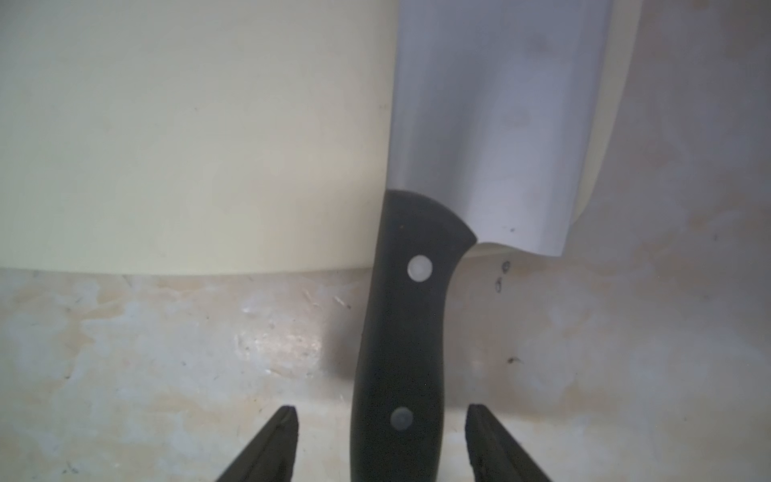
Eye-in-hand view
left shift needed to align gripper with the thin cream plastic cutting board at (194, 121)?
yes
In the direction the gripper is pointing, how far off is the thin cream plastic cutting board?
4.0cm
